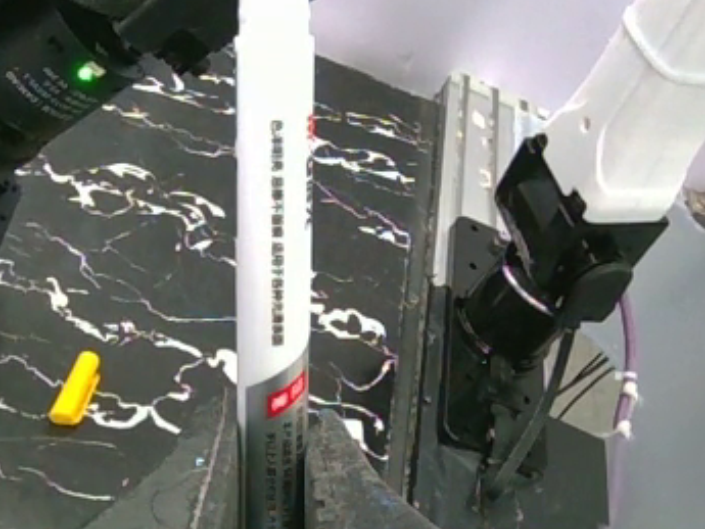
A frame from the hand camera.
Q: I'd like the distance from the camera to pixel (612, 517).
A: Approximately 53.1 cm
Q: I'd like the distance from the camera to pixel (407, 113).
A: Approximately 72.7 cm
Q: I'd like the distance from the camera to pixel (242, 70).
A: Approximately 11.1 cm
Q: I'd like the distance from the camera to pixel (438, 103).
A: Approximately 77.5 cm
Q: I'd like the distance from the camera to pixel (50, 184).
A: Approximately 51.4 cm
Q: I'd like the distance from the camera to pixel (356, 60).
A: Approximately 76.8 cm
